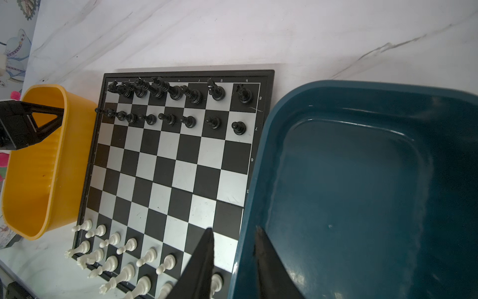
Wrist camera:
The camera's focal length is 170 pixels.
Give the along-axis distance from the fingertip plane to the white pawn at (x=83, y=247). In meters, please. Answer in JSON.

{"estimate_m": 0.115}

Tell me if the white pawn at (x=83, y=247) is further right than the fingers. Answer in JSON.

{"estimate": false}

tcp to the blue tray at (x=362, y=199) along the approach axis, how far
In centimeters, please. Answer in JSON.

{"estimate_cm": 6.6}

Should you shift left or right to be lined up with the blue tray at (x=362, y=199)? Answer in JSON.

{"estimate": "right"}

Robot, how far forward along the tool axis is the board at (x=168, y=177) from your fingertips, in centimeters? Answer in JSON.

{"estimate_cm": 13.3}

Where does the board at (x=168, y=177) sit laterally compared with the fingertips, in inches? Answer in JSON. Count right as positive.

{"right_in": -3.5}

